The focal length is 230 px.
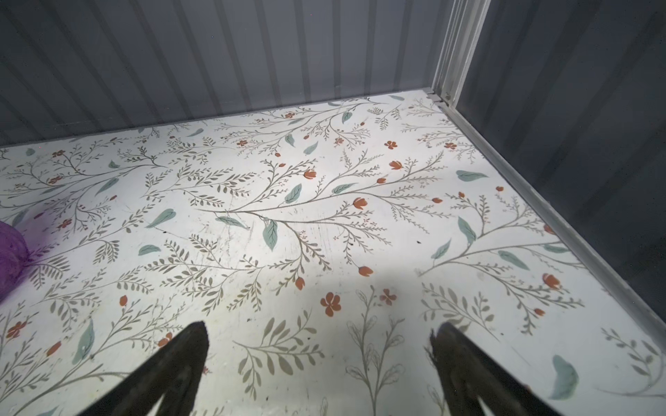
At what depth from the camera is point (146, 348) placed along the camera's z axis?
0.177m

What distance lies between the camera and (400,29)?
0.379 meters

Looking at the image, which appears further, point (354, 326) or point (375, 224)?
point (375, 224)

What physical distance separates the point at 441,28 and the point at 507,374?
0.469 metres

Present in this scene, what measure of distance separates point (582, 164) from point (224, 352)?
37.4 cm

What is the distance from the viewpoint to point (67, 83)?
0.381 m

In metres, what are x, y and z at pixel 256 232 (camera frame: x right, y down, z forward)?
(-0.065, 0.029, 0.239)

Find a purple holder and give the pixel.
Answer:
[10, 252]

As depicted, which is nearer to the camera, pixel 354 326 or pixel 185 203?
pixel 354 326

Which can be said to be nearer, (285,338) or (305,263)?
(285,338)

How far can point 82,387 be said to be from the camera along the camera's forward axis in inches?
6.47

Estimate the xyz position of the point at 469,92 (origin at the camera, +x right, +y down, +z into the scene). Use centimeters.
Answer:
(24.9, -17.4, 39.1)

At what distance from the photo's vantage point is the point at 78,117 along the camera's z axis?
0.421m

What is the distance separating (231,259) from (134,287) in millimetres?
87

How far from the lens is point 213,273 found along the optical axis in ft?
0.699

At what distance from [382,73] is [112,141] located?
0.468m

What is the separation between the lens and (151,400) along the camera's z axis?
6.5 centimetres

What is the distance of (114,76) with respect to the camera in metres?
0.382
